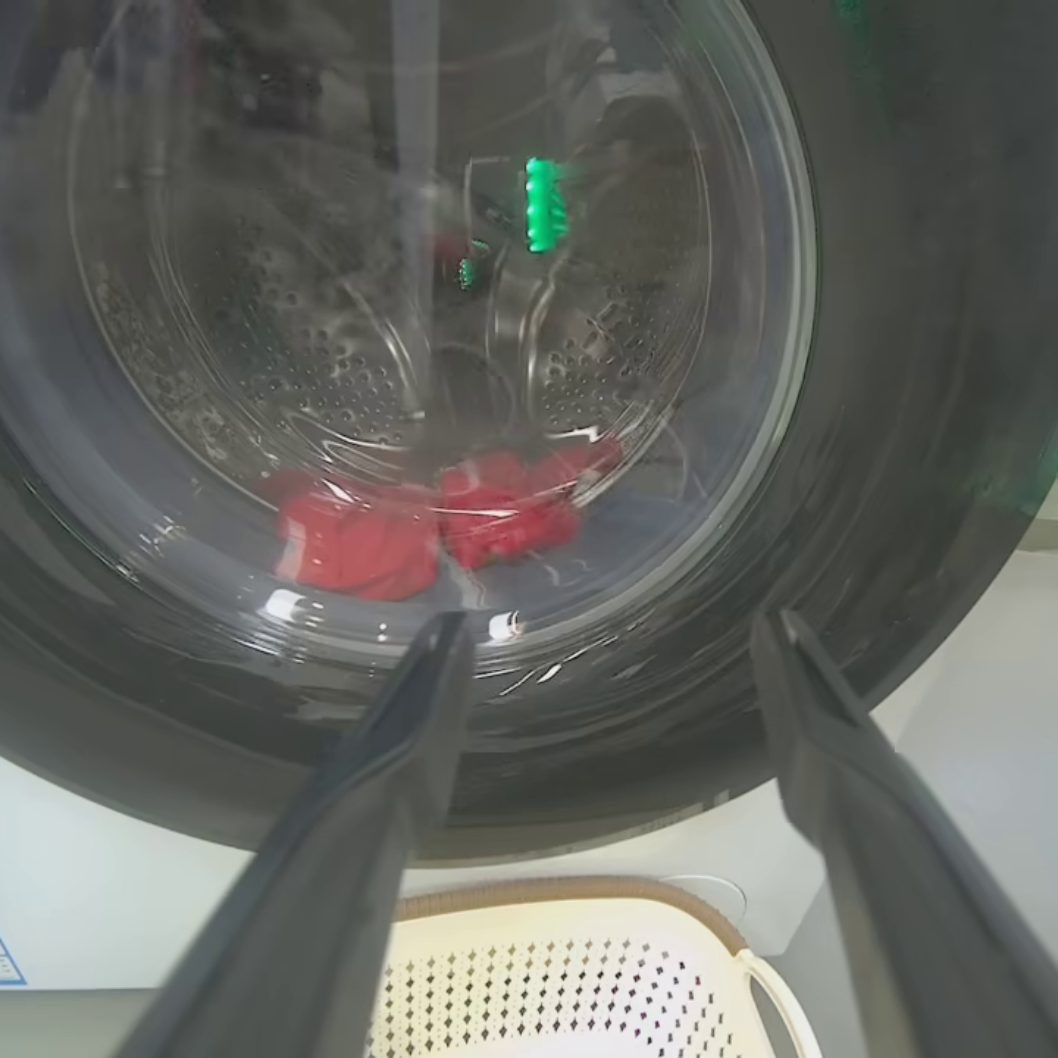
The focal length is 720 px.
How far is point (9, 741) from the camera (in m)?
0.290
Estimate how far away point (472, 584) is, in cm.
37.1
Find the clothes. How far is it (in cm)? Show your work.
Position in the image: (363, 535)
Edges: (285, 543), (438, 543)
Apparent size = 438 - 285 = 153 px
Real size ~ 7.2 cm
Distance from the camera = focal length * real size / apparent size = 720 * 7.2 / 153 = 33.9 cm
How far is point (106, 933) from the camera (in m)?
0.411
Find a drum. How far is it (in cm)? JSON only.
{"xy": [319, 369], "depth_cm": 33.7}
